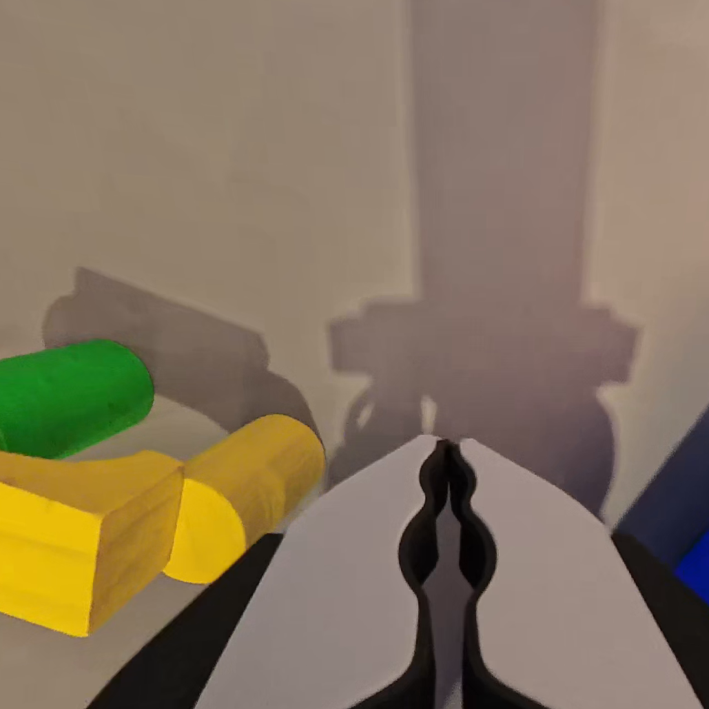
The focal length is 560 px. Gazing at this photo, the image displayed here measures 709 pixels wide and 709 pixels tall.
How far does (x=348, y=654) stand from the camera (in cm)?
6.9

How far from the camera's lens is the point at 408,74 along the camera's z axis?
0.170 meters

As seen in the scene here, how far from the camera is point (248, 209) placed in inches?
7.42

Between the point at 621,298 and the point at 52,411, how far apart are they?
6.41 inches

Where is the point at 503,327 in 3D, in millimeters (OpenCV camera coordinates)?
(47, -7, 173)

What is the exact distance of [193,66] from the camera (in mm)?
186

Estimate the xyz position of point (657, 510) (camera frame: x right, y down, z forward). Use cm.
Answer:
(10.3, 5.2, 16.7)

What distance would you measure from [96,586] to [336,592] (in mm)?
58

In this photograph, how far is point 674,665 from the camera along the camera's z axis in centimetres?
6.0

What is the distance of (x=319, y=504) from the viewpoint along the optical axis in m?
0.103

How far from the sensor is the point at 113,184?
7.81 inches

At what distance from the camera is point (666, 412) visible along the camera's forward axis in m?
0.162

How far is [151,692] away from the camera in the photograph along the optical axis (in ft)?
0.223

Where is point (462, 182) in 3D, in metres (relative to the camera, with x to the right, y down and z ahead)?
(0.033, -0.047, 0.170)
